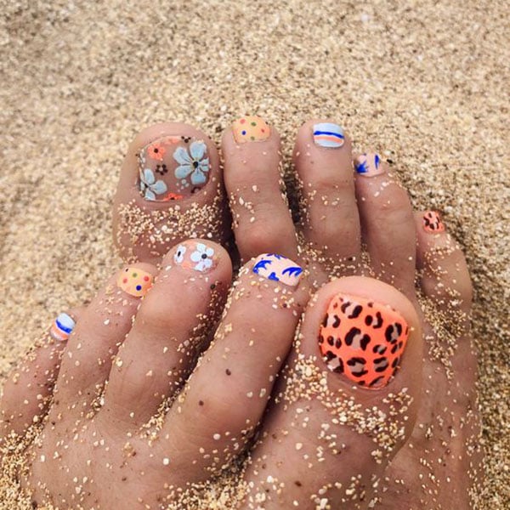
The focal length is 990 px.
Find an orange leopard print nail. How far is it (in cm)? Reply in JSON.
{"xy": [363, 340], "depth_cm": 19.6}
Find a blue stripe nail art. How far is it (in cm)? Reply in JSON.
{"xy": [328, 135], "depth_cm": 22.4}
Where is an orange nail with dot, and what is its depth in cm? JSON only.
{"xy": [251, 129], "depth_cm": 22.2}
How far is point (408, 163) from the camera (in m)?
0.236
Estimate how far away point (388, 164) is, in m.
0.236
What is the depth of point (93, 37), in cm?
25.5
